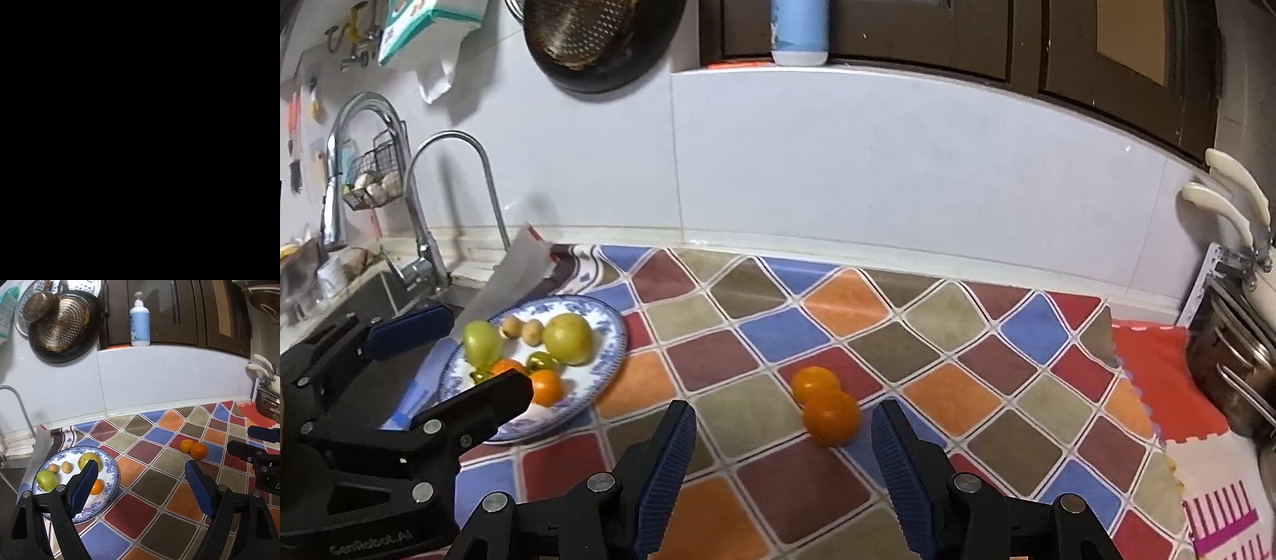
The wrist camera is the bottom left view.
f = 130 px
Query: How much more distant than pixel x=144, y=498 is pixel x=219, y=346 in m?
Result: About 0.227 m further away.
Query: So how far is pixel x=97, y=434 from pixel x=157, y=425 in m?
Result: Straight line: 0.193 m.
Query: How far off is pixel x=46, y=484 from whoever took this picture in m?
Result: It's roughly 0.195 m from the lens.
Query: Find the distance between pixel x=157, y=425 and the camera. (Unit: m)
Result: Roughly 0.422 m.
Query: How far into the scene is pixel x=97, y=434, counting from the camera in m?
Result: Its depth is about 0.396 m.
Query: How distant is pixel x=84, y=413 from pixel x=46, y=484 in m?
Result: Just about 0.254 m.
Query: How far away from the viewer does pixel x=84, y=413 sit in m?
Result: I'd estimate 0.399 m.
